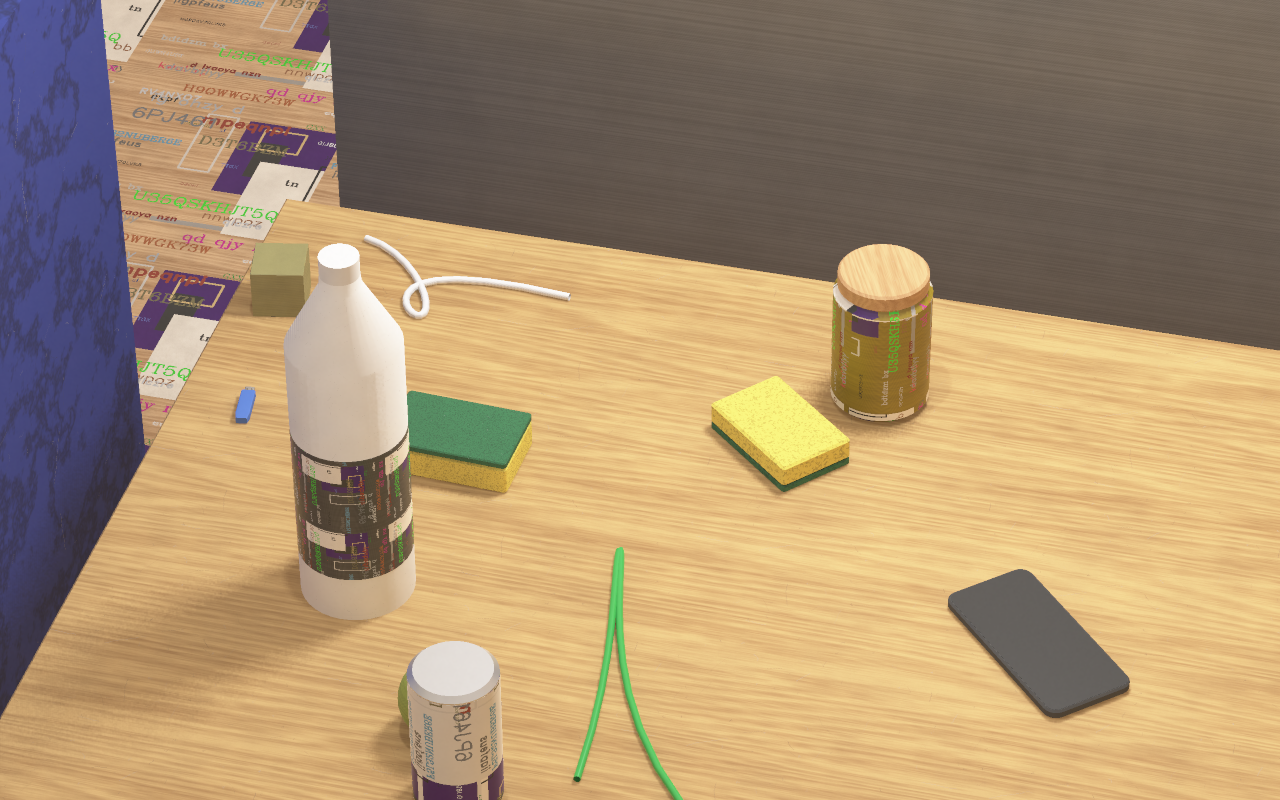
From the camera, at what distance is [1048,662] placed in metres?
3.27

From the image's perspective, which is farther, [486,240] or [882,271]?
[486,240]

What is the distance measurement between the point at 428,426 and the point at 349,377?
0.28 meters

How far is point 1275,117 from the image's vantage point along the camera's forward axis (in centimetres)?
363.8

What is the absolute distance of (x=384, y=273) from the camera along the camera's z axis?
12.033 feet

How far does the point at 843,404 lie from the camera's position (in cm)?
350.9

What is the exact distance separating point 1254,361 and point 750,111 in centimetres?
50.1

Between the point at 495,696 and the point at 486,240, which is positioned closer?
the point at 495,696

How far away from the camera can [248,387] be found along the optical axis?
354.2 centimetres

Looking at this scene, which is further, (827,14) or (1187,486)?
(827,14)

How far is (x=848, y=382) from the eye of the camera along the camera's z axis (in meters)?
3.49

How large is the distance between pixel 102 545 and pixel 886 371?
0.63m

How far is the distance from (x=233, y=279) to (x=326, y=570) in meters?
1.48

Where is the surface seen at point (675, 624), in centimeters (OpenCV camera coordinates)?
(2.7, 17.0, 332.2)

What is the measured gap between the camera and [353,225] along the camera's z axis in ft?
12.21

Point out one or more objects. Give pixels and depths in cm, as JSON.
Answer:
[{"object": "sponge", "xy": [780, 433], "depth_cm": 345.9}]

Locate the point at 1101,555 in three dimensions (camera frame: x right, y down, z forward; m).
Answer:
(0.355, 0.120, 3.381)

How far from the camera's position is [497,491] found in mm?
3444
